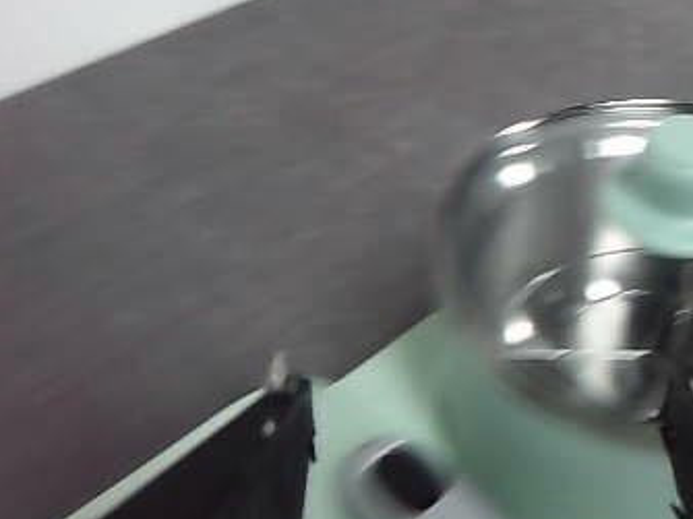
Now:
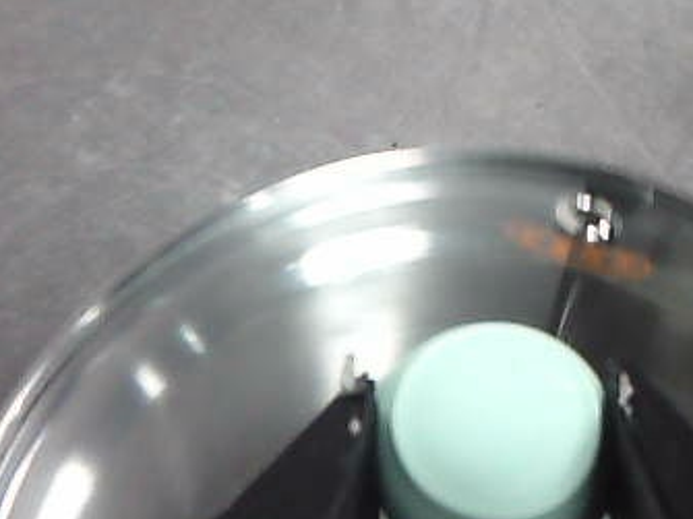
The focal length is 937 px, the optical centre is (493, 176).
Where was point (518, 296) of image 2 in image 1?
hidden
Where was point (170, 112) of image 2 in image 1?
[454, 120]
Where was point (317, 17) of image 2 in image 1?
[553, 71]
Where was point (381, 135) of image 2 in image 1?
hidden
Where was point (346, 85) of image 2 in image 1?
hidden
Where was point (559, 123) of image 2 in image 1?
out of view
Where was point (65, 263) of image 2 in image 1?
[390, 199]
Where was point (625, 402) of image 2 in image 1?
on the gripper
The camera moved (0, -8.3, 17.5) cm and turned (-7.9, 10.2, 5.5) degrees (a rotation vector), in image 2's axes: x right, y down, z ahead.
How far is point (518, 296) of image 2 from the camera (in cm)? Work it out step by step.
In image 1: hidden, so can't triangulate
Depth ≈ 18.8 cm
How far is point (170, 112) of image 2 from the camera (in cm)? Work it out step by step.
In image 1: (454, 120)
Lens distortion: small
With the camera's turn undone = (454, 120) rotated by (7.9, -10.2, -5.5) degrees = (270, -2)
Parallax in y = -2 − 112 = -114 px
Pixels from centre = -2 − 176 = -178 px
Depth = (focal length × move down − pixels from centre × move ahead) / parallax = (937 × (-8.3) − (-178) × 17.5) / (-114) = (-7777.1 − (-3115)) / (-114) = -4662.1 / (-114) = 40.9 cm
